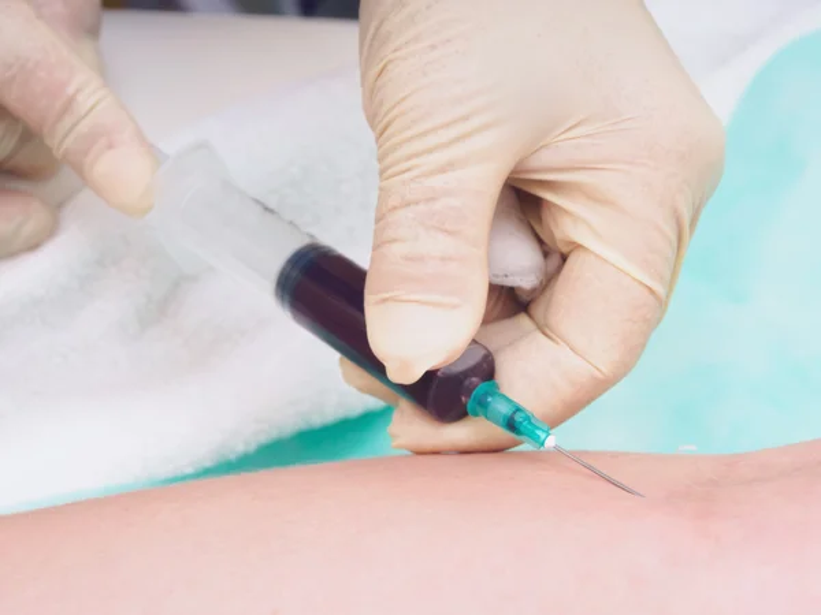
- the needle located at (597,470) range from camera: 21.3 centimetres.
- real distance the syringe located at (318,291) to the needle located at (597,470): 7.4 centimetres.
- depth of the syringe located at (318,291): 24.3 centimetres.
